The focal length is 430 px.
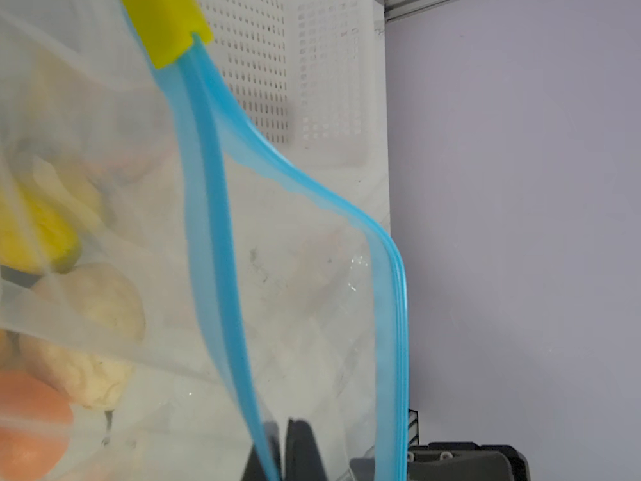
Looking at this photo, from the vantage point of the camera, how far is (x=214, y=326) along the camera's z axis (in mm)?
84

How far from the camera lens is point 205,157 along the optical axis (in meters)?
0.08

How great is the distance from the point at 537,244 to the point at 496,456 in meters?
0.57

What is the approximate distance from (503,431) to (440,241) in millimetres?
316

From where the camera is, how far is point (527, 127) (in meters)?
0.71

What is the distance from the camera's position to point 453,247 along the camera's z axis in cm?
79.8

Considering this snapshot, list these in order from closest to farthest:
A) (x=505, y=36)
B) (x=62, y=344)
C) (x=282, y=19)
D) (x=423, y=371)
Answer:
(x=62, y=344), (x=282, y=19), (x=505, y=36), (x=423, y=371)

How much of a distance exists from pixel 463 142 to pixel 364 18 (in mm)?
337

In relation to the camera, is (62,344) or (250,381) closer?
(250,381)

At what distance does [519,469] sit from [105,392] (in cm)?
25.4

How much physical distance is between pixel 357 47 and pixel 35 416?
46.2 cm

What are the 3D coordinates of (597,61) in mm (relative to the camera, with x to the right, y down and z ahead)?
(399, -246, 643)

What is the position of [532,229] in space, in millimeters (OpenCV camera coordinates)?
(335, -20, 722)

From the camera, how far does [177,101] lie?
0.08 meters

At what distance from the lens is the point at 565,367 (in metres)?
0.72

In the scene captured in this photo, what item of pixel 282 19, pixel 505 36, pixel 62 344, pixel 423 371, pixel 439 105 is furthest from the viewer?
pixel 423 371

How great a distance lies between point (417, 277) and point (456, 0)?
1.539ft

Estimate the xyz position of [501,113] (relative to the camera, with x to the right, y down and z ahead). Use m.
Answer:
(0.295, -0.199, 0.724)

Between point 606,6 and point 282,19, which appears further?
point 606,6

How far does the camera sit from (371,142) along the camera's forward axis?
52.3 centimetres

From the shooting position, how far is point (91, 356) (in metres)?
0.28

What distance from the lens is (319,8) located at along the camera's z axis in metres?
0.53
